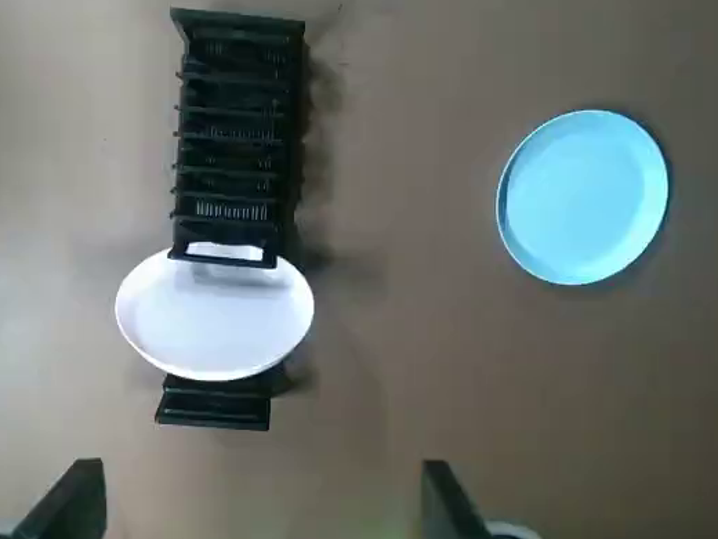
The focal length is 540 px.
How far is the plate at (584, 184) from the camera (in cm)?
58.1
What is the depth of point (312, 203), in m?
0.579
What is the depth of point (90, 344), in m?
0.612
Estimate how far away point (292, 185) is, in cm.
57.3
